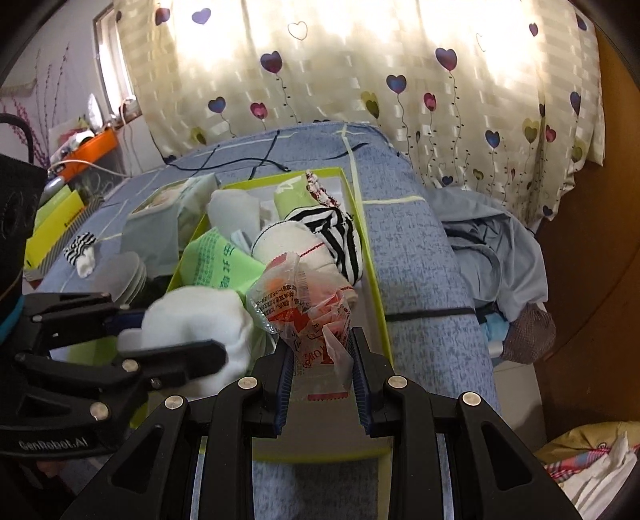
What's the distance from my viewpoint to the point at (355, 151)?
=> It's 14.6 in away.
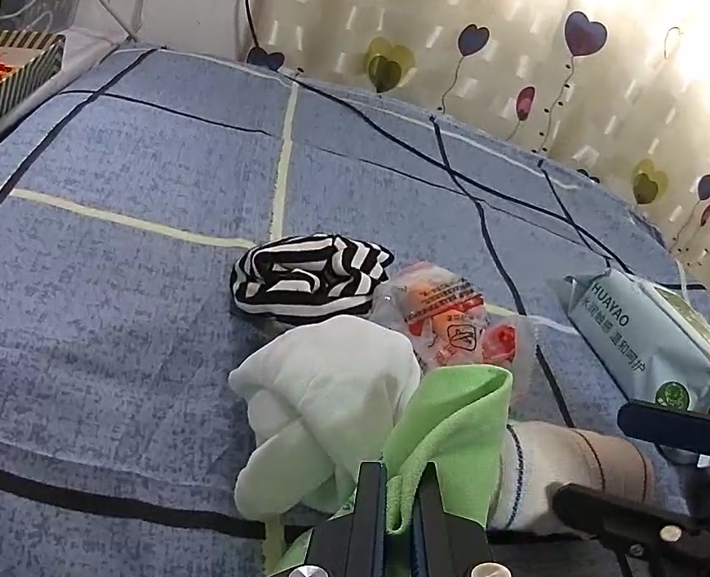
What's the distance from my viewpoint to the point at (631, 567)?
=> It's 7.5 in away.
